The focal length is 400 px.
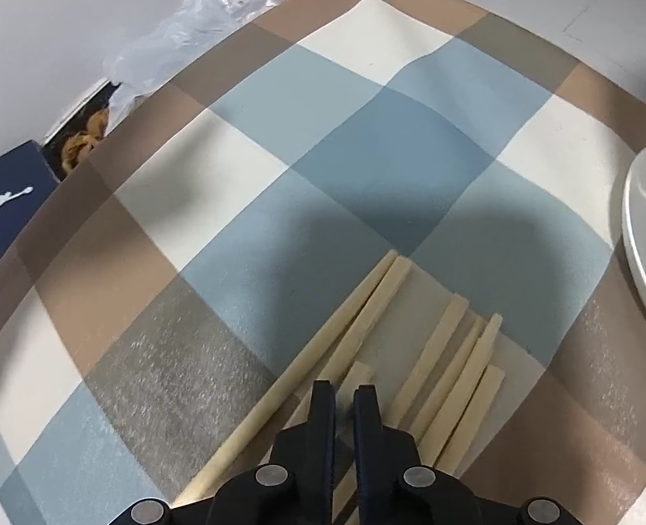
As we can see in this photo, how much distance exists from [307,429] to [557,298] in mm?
99

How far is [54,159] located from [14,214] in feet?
0.67

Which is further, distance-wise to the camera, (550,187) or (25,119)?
(25,119)

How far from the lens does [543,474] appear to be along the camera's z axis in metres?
0.10

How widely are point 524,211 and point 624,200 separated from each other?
46 mm

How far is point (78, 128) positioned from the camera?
74.9 centimetres

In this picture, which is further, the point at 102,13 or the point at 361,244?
the point at 102,13

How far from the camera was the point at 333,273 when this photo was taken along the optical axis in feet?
0.47

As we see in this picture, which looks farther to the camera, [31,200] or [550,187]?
[31,200]

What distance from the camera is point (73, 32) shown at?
642 mm

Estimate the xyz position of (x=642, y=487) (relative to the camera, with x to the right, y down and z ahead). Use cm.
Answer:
(11.4, 7.8, 9.2)

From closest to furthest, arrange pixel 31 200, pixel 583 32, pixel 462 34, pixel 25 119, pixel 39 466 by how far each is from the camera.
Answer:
pixel 39 466
pixel 462 34
pixel 31 200
pixel 25 119
pixel 583 32

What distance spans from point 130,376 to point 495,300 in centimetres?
13.8

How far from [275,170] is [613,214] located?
14.5 centimetres

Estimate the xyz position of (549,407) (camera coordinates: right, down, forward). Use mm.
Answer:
(75, 47, 112)

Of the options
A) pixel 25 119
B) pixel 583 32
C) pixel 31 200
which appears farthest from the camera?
pixel 583 32

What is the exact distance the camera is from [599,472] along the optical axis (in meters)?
0.10

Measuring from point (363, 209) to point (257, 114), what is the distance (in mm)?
74

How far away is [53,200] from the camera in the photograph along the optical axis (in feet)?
0.60

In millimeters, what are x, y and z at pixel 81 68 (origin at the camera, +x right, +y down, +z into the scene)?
(-548, -447, 717)

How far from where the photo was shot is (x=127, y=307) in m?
0.15

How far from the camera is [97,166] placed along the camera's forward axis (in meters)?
0.18

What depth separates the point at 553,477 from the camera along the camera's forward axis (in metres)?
0.10
